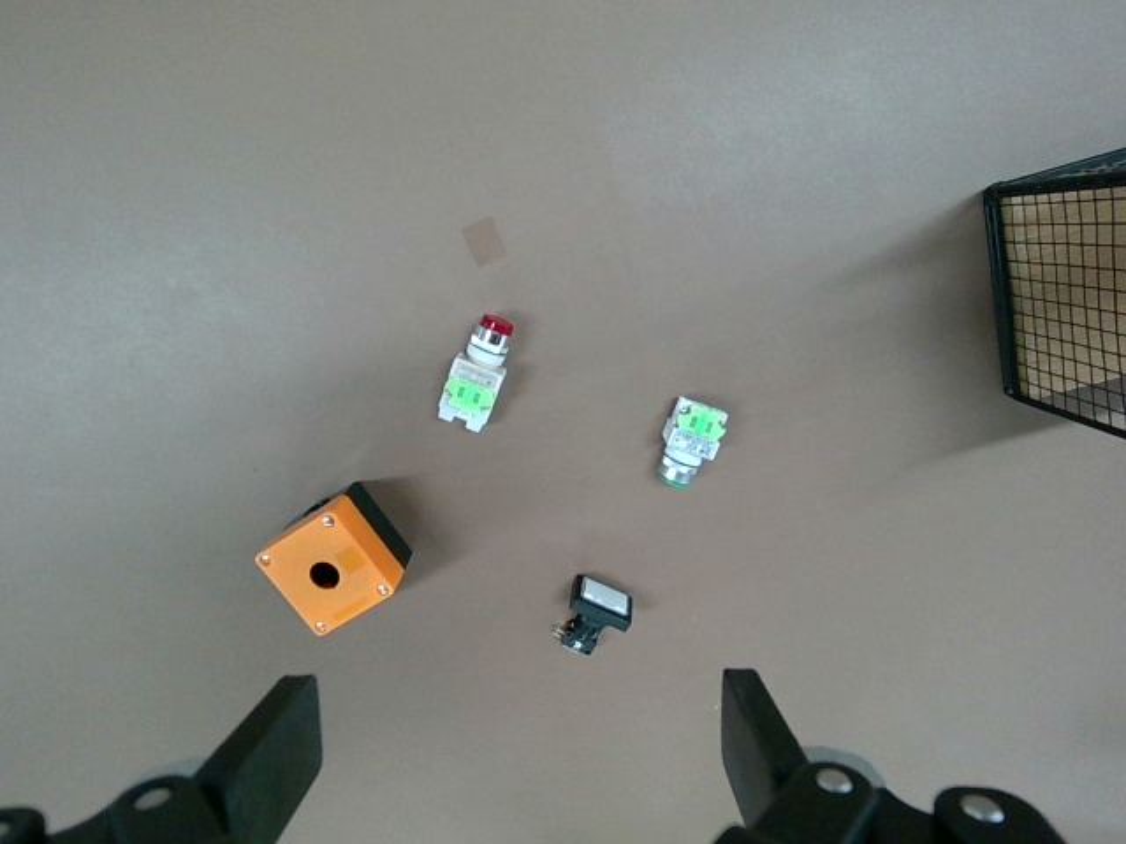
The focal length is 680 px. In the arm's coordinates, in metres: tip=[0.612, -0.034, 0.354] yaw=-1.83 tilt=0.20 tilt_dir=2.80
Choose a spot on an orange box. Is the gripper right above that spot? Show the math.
Orange box: pixel (338, 561)
Where the gripper would land: (560, 376)
Error right in the image ≈ -0.159 m
Error up in the image ≈ -0.117 m
Image right, in the arm's axes = (cos(yaw), sin(yaw)) = (cos(-1.83), sin(-1.83)) = (-0.256, -0.967)
Image up, in the arm's axes = (-sin(yaw), cos(yaw)) = (0.967, -0.256)
Move = error right × image right + error up × image up = -0.159 × (-0.256, -0.967) + (-0.117) × (0.967, -0.256) = (-0.072, 0.184) m
Goal = tip + move = (0.612, -0.034) + (-0.072, 0.184) = (0.540, 0.150) m
Length of the move = √((-0.072)² + 0.184²) = 0.198 m
Lined up (within 0.02 m)? 0.198 ≥ 0.02, so no
